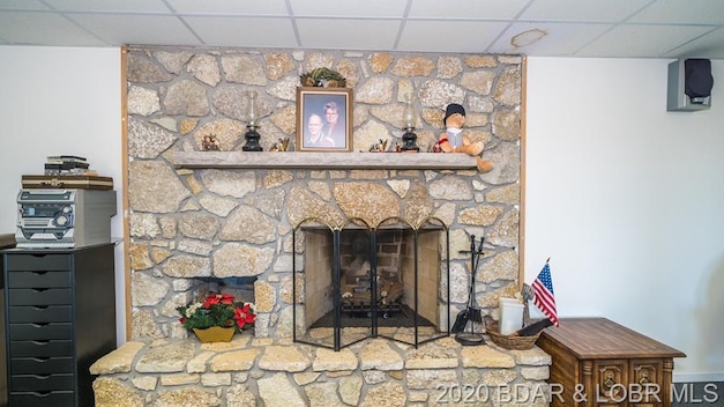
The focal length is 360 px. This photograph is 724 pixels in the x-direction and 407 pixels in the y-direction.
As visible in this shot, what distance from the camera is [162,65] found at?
8.02ft

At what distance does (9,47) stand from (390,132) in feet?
8.48

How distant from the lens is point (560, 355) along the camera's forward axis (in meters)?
2.15

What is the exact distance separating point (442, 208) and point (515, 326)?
90 centimetres

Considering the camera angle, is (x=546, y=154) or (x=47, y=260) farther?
(x=546, y=154)

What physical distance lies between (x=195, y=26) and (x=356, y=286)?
2104 millimetres

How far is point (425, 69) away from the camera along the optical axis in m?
2.54

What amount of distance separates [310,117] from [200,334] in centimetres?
160

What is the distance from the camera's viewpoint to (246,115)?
2.44 m

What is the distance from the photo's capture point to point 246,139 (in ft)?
7.86

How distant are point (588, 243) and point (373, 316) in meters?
1.65

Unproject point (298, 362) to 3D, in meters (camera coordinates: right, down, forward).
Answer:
(-0.37, 0.94, 2.14)

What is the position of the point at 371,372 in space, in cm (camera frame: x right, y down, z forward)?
(5, 100, 215)

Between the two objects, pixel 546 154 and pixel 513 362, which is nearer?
pixel 513 362

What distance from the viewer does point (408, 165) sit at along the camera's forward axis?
2.36 m

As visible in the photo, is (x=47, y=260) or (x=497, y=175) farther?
(x=497, y=175)

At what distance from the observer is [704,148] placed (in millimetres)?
2660

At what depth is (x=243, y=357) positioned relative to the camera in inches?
85.4

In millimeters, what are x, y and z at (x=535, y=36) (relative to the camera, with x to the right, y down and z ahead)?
(1087, -1047, 2270)

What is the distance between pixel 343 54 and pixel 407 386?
2.19 m

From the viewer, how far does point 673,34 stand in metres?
2.22
